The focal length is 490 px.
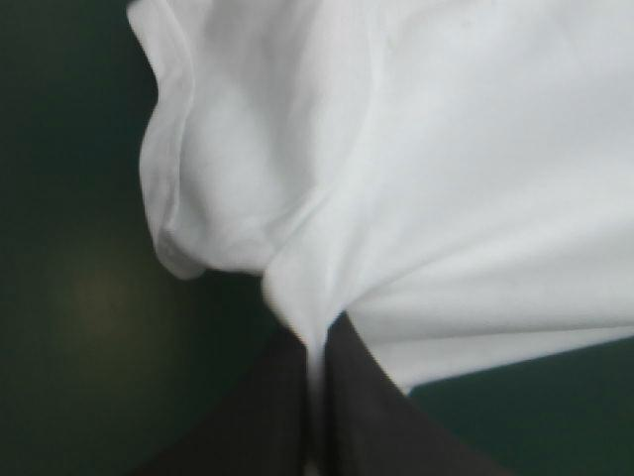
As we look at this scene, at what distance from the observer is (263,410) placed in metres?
0.07

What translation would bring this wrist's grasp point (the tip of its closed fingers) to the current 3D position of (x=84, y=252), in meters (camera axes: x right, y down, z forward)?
(-0.119, -0.012, 0.134)

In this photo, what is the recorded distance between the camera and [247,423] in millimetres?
71

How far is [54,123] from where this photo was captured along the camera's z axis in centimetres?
25.3

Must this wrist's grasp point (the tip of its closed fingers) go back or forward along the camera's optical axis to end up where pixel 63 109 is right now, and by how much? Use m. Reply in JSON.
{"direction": "forward", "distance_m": 0.133}

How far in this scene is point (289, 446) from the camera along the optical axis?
6.4 centimetres

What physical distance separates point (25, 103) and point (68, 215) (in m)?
0.06

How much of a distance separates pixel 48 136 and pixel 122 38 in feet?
0.21

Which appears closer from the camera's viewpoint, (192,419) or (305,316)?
(305,316)

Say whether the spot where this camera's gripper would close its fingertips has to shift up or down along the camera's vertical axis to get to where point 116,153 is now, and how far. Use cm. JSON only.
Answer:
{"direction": "up", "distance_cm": 6.3}

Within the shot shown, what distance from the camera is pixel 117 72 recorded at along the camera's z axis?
9.94 inches

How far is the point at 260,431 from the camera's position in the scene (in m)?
0.07

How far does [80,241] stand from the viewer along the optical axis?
0.834 ft

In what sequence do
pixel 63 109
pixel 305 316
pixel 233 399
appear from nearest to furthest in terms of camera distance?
pixel 233 399 → pixel 305 316 → pixel 63 109

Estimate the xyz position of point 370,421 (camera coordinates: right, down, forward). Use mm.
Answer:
(8, 30, 71)

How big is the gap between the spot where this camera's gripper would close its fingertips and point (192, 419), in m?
0.17

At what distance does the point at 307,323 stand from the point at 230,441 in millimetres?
41

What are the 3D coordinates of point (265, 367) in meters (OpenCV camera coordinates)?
(-0.008, 0.028, 0.089)

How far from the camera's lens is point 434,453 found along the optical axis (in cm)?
6.3

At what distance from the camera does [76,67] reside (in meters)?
0.25

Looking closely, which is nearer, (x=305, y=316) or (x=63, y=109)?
(x=305, y=316)

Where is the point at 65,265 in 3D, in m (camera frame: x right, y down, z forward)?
(-0.127, 0.027, 0.254)

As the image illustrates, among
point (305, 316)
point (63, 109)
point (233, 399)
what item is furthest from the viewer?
point (63, 109)

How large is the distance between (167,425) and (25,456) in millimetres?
75

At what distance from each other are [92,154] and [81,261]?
55mm

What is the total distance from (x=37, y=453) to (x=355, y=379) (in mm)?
246
